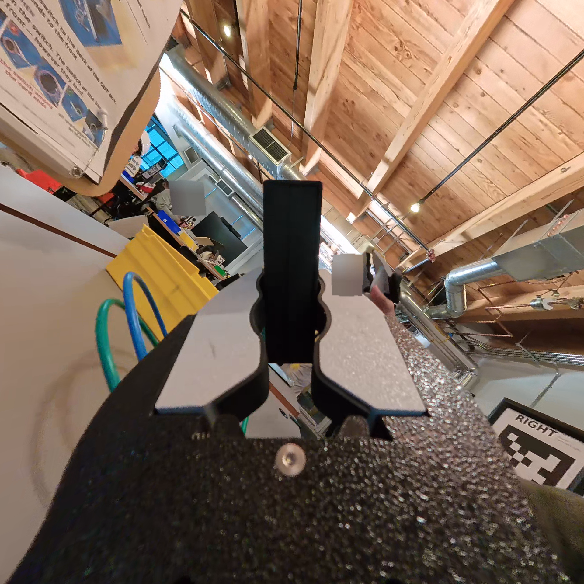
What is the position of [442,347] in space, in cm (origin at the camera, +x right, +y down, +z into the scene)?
(229.0, 84.8, 372.2)

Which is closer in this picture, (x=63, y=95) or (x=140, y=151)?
(x=63, y=95)

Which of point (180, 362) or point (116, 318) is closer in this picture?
point (180, 362)

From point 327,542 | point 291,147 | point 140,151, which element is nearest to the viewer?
point 327,542

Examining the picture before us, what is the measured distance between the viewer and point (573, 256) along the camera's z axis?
5.474 feet

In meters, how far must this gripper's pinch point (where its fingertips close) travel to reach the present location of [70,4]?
0.365

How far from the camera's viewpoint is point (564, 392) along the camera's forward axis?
2586mm

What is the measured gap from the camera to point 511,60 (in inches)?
71.46

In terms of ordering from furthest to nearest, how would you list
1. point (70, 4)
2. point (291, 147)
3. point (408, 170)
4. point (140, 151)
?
1. point (291, 147)
2. point (408, 170)
3. point (140, 151)
4. point (70, 4)

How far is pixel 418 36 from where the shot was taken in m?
2.128

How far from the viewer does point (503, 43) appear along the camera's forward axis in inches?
70.35

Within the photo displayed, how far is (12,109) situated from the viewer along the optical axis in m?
0.220

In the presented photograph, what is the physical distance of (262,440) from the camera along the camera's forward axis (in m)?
0.053

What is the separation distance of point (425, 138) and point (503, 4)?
118.5 cm

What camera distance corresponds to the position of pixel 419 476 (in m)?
0.047

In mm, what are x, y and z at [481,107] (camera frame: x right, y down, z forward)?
(1661, -1618, 2146)

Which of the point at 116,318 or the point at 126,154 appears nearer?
the point at 116,318

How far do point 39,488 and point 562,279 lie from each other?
3.858 meters

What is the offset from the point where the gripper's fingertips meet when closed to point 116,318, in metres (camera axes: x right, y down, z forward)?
(-0.240, 0.046, 0.192)

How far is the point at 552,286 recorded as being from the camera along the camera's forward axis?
2740 millimetres

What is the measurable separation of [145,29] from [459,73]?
2.653 metres

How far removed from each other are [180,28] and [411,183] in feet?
16.095

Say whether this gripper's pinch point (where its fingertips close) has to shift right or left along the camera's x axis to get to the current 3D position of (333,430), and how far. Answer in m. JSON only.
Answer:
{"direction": "right", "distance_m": 0.059}

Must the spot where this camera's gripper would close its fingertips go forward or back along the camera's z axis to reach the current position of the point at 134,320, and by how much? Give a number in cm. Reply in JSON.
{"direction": "forward", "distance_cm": 4.4}

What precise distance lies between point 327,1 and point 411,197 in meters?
2.243

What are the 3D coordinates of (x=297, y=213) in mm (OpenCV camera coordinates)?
(2, -32, 98)

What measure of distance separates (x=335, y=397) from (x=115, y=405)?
0.058 meters
